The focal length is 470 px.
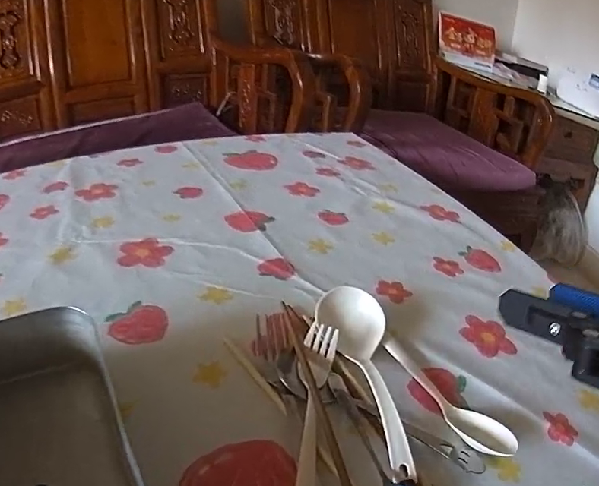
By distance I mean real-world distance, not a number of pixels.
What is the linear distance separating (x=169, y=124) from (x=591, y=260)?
5.399 feet

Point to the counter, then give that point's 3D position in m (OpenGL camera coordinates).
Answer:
(379,213), at (0.100, 0.040, -0.582)

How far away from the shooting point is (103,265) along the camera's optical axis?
416 millimetres

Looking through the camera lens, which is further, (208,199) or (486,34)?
(486,34)

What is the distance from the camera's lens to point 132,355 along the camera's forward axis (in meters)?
0.320

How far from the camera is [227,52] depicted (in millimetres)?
1160

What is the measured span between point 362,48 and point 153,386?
4.816 ft

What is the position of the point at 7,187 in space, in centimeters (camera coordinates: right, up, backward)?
(-39.6, 9.9, -56.1)

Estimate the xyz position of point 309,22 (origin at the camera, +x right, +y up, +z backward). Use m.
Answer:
(0.057, 0.725, -1.406)

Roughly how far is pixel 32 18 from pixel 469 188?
1220 millimetres

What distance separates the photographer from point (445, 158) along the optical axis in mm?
1112

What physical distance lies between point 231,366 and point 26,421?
0.495 feet

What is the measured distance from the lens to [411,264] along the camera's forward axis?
0.483 meters

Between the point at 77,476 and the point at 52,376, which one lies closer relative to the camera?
the point at 77,476

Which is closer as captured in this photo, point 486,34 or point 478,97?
point 478,97

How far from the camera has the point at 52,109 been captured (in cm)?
114.3

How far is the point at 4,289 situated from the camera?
371 millimetres

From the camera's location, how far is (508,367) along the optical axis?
1.208 feet
